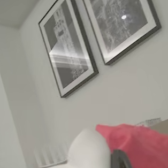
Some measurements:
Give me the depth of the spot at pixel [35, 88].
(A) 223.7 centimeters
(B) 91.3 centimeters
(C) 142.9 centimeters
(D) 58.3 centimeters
A

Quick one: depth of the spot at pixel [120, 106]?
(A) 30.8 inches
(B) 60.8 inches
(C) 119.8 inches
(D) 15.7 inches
B

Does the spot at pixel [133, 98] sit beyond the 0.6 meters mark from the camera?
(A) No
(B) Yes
B

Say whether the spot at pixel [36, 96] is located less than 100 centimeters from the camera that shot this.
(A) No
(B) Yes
A

